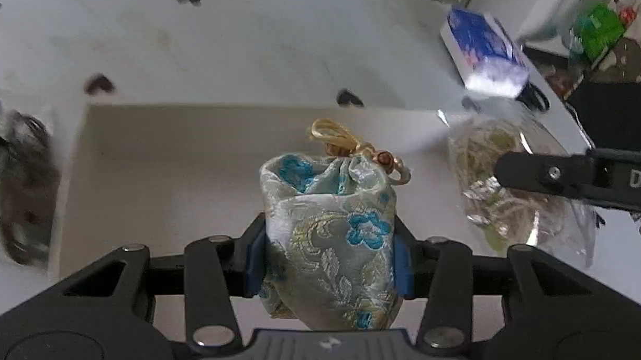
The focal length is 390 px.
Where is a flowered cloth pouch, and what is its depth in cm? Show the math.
Location: (331, 209)
Opposite edges: (266, 227), (393, 227)
Span in the image = 393 - 266 = 127 px
Physical span ≈ 4.1 cm
Distance from the camera = focal length · physical span / span in the image = 390 · 4.1 / 127 = 12.6 cm
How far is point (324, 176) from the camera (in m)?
0.145
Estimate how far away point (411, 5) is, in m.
0.577
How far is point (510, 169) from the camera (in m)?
0.150
